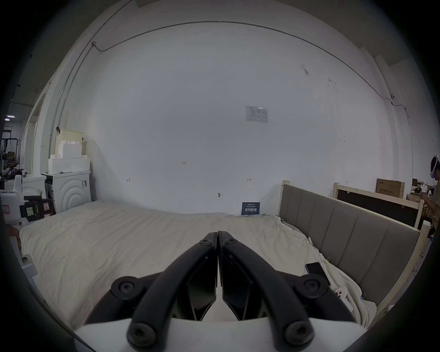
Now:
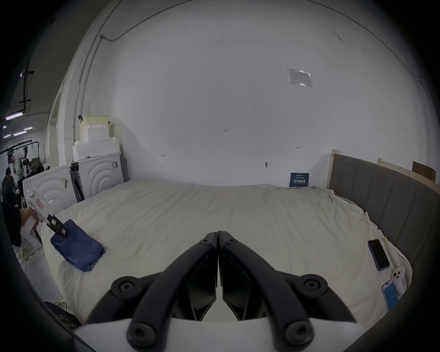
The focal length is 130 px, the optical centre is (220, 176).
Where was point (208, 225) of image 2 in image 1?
[160, 248]
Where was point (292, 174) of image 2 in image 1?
[243, 203]
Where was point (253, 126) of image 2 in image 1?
[208, 160]
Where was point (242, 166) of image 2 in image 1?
[197, 195]
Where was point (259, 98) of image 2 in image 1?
[216, 134]
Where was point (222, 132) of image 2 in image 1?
[181, 164]
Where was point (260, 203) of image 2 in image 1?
[208, 230]
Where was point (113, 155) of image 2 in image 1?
[83, 173]
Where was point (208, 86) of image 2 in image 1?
[172, 119]
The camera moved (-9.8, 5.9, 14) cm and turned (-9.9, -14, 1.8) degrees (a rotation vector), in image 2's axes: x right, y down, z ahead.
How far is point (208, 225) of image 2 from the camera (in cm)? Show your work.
In image 1: (160, 248)
Lens distortion: too large to triangulate
Depth ≈ 55.0 cm
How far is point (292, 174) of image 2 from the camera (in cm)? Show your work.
In image 1: (243, 203)
Lens distortion: too large to triangulate
Depth ≈ 100.4 cm
